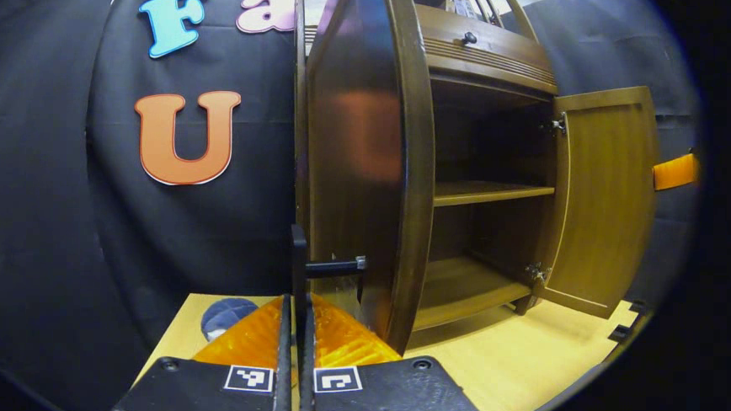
farther from lens, the plush toy at (225, 315) or the point at (466, 162) - The point at (466, 162).
the point at (269, 154) depth value - 26.9 inches.
measured depth of the point at (422, 308) - 21.8 inches.
the point at (126, 180) camera depth - 20.2 inches.
measured distance the point at (126, 180) to the plush toy at (225, 315) - 22.1 inches.
camera-to-point at (248, 189) distance - 26.6 inches.
the point at (118, 95) z-depth - 17.4 inches.
estimated depth of the point at (164, 171) - 22.2 inches.
